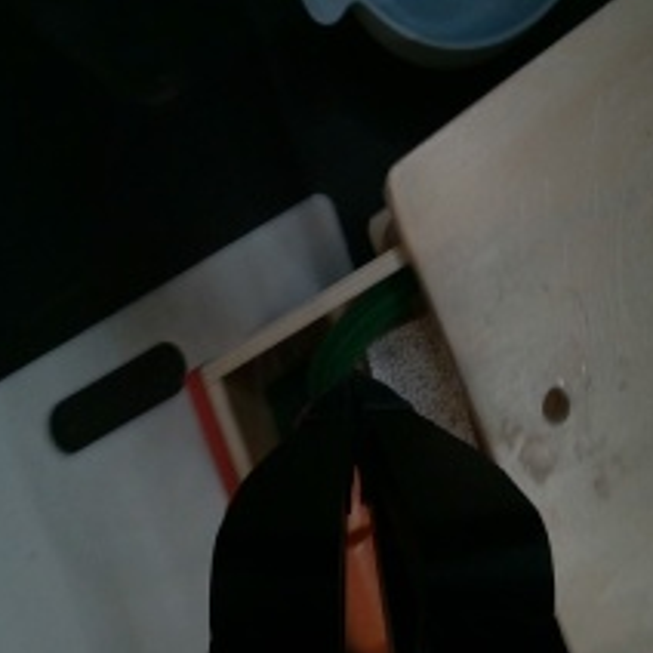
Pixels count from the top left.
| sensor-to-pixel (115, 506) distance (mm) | 266 |
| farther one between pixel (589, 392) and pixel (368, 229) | pixel (368, 229) |
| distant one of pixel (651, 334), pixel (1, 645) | pixel (1, 645) |
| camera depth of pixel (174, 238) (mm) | 262 |
